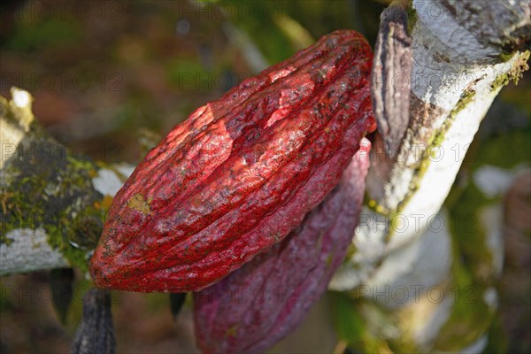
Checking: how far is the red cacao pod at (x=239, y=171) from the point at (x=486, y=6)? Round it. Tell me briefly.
13 centimetres
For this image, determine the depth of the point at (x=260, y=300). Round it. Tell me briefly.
It's 46 centimetres away.
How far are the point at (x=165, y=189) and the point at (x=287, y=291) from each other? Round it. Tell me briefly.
11 centimetres or so.
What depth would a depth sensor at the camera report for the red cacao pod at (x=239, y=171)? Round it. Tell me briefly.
Looks like 38 centimetres.
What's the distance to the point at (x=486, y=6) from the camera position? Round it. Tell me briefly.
Around 35 centimetres.
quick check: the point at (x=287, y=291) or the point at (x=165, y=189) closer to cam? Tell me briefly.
The point at (x=165, y=189) is the nearer one.
